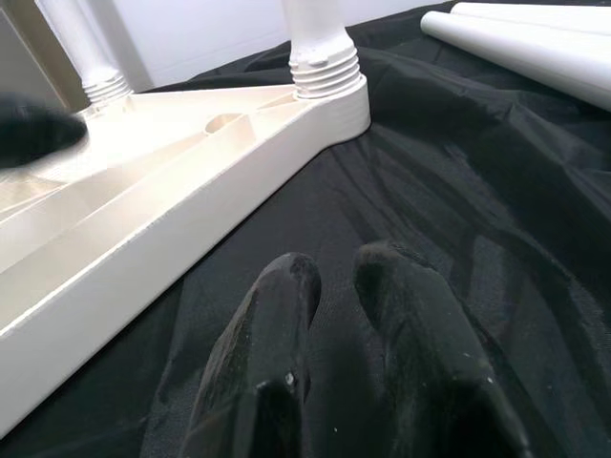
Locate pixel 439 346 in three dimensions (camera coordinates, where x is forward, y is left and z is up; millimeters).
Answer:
(60, -21, -19)

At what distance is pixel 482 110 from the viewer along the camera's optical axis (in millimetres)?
210

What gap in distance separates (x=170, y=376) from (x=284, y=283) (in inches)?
3.82

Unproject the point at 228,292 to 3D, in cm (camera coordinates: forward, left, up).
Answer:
(17.7, 3.5, -3.1)

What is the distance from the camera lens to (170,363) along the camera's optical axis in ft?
0.502

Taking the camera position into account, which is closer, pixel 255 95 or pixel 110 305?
pixel 110 305

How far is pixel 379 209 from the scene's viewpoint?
0.664ft

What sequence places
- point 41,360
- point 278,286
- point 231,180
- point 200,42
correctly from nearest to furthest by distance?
point 278,286
point 41,360
point 231,180
point 200,42

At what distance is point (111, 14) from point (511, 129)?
0.498 m

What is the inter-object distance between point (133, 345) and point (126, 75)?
0.458m

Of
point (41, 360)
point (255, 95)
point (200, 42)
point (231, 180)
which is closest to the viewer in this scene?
point (41, 360)

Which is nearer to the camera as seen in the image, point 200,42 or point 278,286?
point 278,286

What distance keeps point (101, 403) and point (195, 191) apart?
0.098 m

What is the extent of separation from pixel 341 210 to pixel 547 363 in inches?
4.77

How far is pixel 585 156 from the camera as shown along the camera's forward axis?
6.45 inches

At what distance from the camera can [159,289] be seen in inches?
7.34

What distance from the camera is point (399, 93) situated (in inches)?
10.65

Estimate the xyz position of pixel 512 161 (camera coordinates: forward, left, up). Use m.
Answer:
(0.182, -0.100, 0.030)

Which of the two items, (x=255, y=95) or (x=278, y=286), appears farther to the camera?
(x=255, y=95)

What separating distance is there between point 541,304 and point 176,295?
15.4 cm

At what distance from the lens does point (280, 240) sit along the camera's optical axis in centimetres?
20.2

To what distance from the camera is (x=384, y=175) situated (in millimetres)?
232

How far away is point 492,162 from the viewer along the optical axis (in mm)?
195
